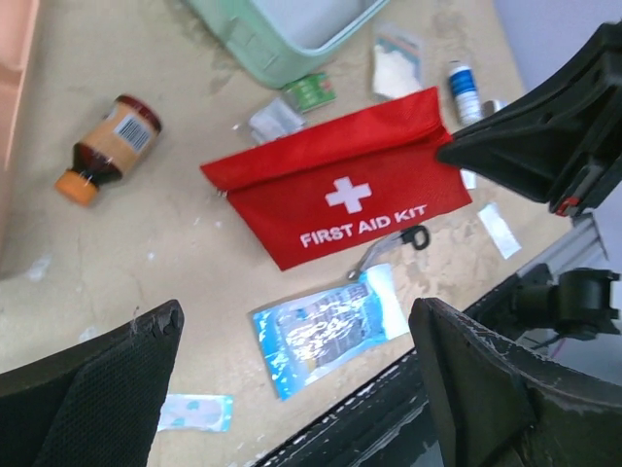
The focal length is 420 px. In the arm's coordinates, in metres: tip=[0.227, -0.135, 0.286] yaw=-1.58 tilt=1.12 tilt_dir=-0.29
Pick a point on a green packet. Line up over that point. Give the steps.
Green packet: pixel (307, 92)
Where the gripper would land: (165, 319)
Error right in the image ~ 0.129 m
Error up in the image ~ 0.255 m
Image right, in the arm's axes = (cos(yaw), sin(yaw)) = (cos(-1.58), sin(-1.58)) = (-0.009, -1.000)
Image up, in the arm's axes = (-sin(yaw), cos(yaw)) = (1.000, -0.009)
Move = error right * image right + error up * image up = 0.129 * (-0.009, -1.000) + 0.255 * (1.000, -0.009) = (0.254, -0.131) m
Goal = tip + move = (0.227, -0.135) + (0.254, -0.131) = (0.481, -0.266) m
Length of the move = sqrt(0.254**2 + (-0.131)**2) = 0.286 m
Lined up to begin with (within 0.02 m)? 0.286 >= 0.02, so no
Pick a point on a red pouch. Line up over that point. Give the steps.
Red pouch: pixel (342, 184)
Where the gripper would land: (165, 319)
Error right in the image ~ 0.095 m
Error up in the image ~ 0.101 m
Image right, in the arm's axes = (cos(yaw), sin(yaw)) = (cos(-1.58), sin(-1.58)) = (-0.009, -1.000)
Image up, in the arm's axes = (-sin(yaw), cos(yaw)) = (1.000, -0.009)
Move = error right * image right + error up * image up = 0.095 * (-0.009, -1.000) + 0.101 * (1.000, -0.009) = (0.100, -0.096) m
Goal = tip + move = (0.227, -0.135) + (0.100, -0.096) = (0.327, -0.231) m
Length of the move = sqrt(0.100**2 + (-0.096)**2) = 0.139 m
Lined up to begin with (within 0.02 m)? 0.139 >= 0.02, so no
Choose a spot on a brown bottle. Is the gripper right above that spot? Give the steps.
Brown bottle: pixel (119, 141)
Where the gripper would land: (165, 319)
Error right in the image ~ -0.057 m
Error up in the image ~ 0.142 m
Image right, in the arm's axes = (cos(yaw), sin(yaw)) = (cos(-1.58), sin(-1.58)) = (-0.009, -1.000)
Image up, in the arm's axes = (-sin(yaw), cos(yaw)) = (1.000, -0.009)
Move = error right * image right + error up * image up = -0.057 * (-0.009, -1.000) + 0.142 * (1.000, -0.009) = (0.143, 0.056) m
Goal = tip + move = (0.227, -0.135) + (0.143, 0.056) = (0.370, -0.079) m
Length of the move = sqrt(0.143**2 + 0.056**2) = 0.154 m
Lined up (within 0.02 m)? 0.154 >= 0.02, so no
